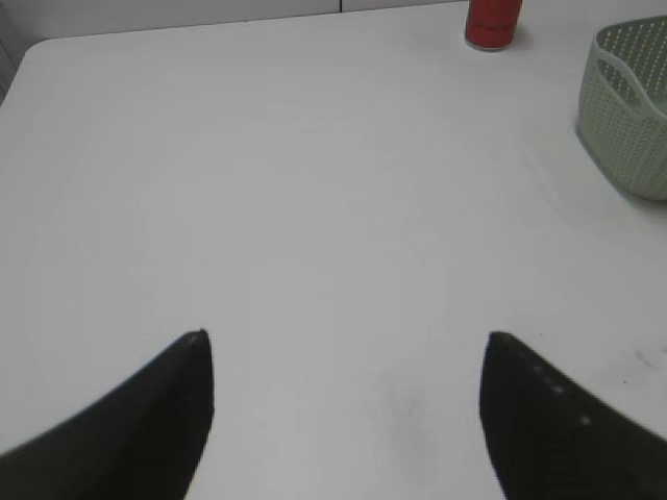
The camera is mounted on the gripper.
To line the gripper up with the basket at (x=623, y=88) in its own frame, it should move 23.4 cm to the right and 3.1 cm up.
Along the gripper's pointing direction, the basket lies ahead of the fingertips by 34.1 cm.
